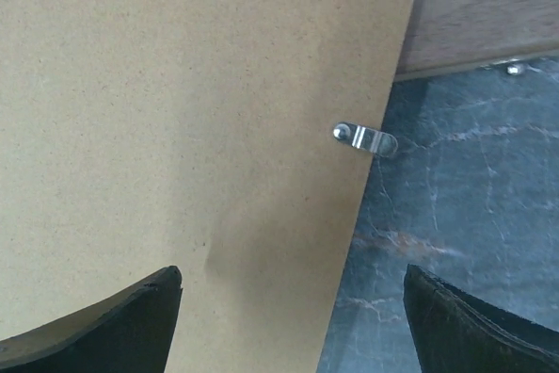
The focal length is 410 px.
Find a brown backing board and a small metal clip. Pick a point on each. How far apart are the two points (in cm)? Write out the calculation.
Brown backing board: pixel (119, 148), depth ≈ 15.9 cm
Small metal clip: pixel (366, 138), depth ≈ 13.9 cm
Gap across the image ≈ 9.3 cm
Depth gap = 15.9 - 13.9 = 2.0 cm
Distance = √(gap across the image² + depth gap²) = √(9.3² + 2.0²) = 9.5 cm
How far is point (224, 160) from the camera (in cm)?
15.2
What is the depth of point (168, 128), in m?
0.153
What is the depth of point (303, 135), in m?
0.145
